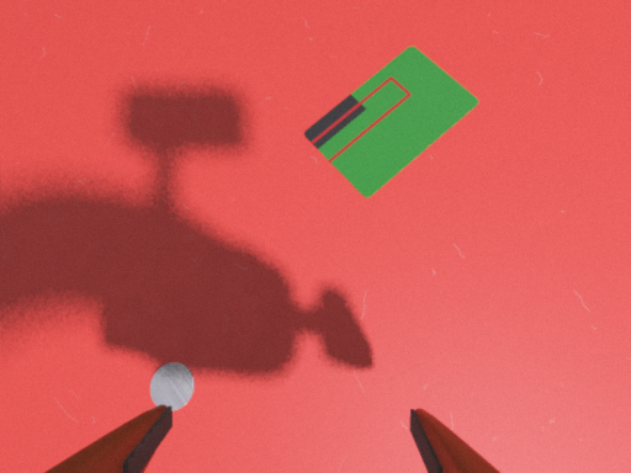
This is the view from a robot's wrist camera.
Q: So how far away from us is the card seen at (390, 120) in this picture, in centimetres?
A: around 19.6 centimetres
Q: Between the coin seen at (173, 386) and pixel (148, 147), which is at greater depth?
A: pixel (148, 147)
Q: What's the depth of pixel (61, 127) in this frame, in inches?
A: around 8.4 inches
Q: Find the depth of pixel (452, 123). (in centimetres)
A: around 19.2 centimetres
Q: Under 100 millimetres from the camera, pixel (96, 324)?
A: no
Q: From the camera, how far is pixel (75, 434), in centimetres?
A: around 16.9 centimetres
